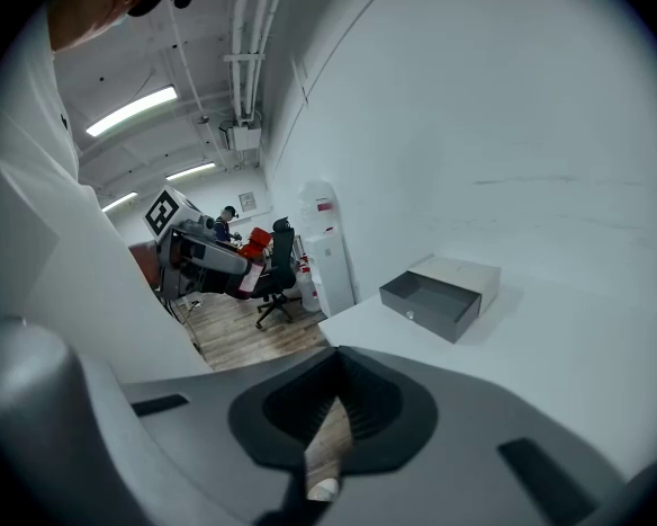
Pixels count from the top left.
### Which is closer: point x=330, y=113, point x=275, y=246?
point x=330, y=113

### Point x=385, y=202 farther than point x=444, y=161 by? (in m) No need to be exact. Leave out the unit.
0.32

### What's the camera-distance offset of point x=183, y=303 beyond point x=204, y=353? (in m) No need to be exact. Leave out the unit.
1.26

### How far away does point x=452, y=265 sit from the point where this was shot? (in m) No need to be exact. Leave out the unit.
0.37

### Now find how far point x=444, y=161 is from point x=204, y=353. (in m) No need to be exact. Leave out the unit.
2.18

